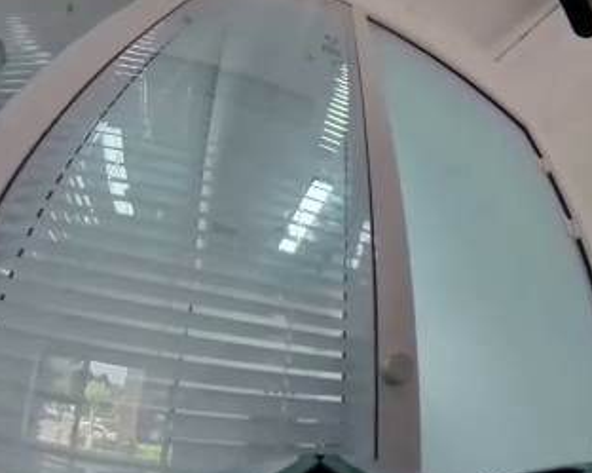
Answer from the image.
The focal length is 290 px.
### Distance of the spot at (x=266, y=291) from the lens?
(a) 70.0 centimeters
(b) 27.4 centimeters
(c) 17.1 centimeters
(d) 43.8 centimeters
(b)

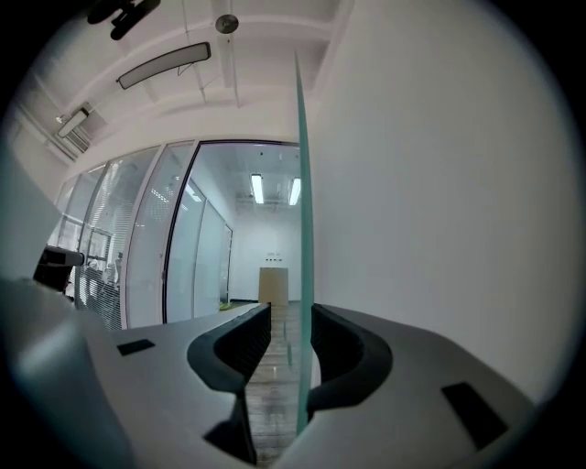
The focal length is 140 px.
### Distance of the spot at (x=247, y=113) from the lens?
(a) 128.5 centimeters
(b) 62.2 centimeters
(a)

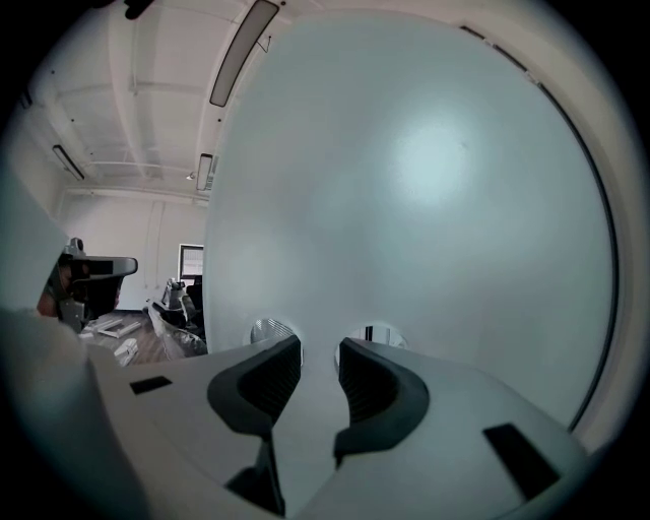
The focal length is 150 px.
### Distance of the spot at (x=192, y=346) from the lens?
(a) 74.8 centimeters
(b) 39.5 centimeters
(a)

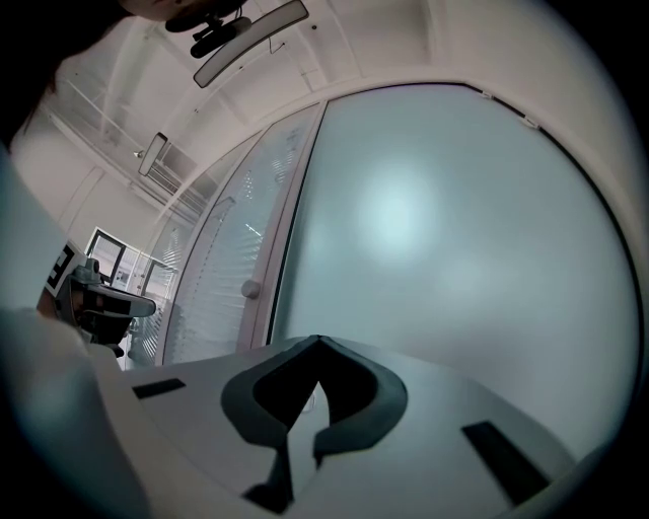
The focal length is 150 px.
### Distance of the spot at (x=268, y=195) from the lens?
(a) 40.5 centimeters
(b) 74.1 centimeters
(a)

